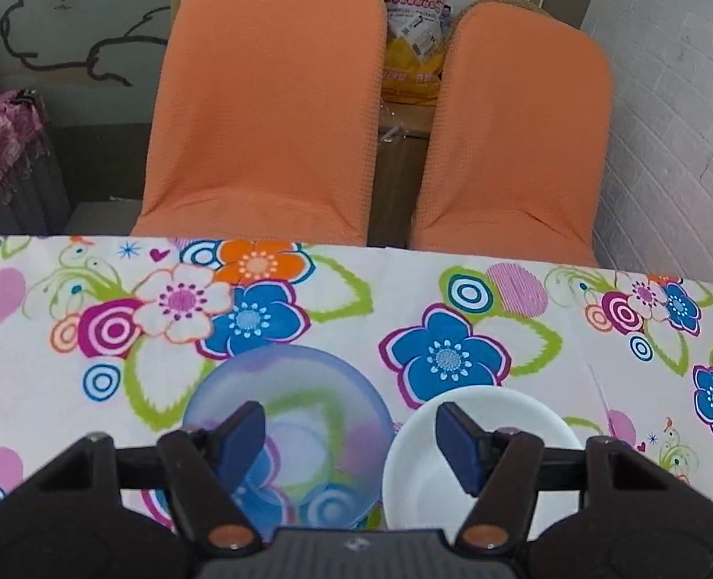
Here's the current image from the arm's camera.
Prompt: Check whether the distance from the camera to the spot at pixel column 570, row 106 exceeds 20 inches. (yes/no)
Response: yes

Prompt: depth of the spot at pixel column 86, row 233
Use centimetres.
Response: 122.6 centimetres

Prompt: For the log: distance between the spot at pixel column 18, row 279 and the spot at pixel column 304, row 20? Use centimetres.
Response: 52.7 centimetres

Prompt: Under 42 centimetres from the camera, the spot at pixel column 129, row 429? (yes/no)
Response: yes

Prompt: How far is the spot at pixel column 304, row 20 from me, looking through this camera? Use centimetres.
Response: 55.7 centimetres

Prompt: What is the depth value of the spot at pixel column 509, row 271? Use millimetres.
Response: 349 millimetres

